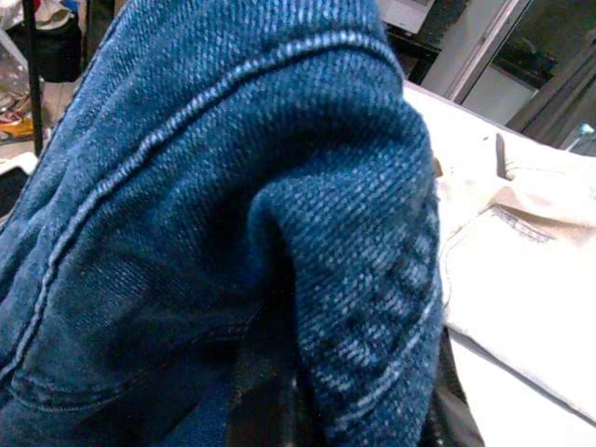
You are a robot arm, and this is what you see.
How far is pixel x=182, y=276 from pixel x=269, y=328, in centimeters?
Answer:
My estimate is 1.8 cm.
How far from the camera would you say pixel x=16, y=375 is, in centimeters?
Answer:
Pixel x=16, y=375 sits about 9.8 cm away.
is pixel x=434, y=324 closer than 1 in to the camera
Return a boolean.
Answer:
False
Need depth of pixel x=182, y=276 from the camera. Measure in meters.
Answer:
I'd say 0.069 m.
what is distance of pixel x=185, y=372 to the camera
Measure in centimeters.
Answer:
The camera is 10.8 cm from pixel x=185, y=372.
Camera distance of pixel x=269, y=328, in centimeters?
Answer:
I'd say 6.8 cm.
